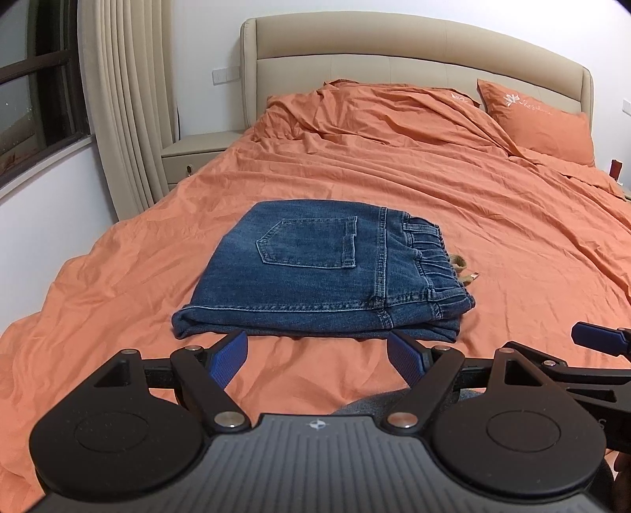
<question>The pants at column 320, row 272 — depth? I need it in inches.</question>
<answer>~13.4 in.</answer>
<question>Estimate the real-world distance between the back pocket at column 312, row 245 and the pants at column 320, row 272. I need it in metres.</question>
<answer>~0.065 m.</answer>
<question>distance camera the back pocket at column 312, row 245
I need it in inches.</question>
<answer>~15.5 in.</answer>
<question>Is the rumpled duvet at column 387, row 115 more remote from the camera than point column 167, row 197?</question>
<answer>Yep.</answer>
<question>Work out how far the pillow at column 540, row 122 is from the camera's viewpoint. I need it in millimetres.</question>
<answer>~893 mm.</answer>
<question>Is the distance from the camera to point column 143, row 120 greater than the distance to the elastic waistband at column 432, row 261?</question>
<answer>Yep.</answer>
